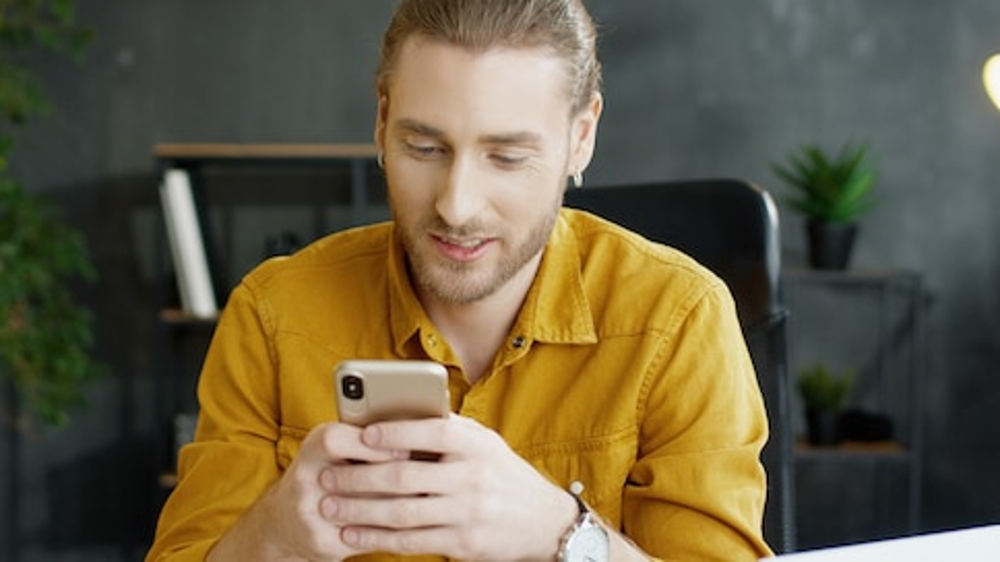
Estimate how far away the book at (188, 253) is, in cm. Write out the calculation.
Edges: (170, 168), (202, 319)
Physical size ≈ 38.2 cm
Size in the image = √((202 − 170)² + (319 − 168)²) = 154 px
Focal length ≈ 1380 px
Distance from the camera = focal length × physical size ÷ size in the image = 1380 × 38.2 ÷ 154 = 342.3 cm
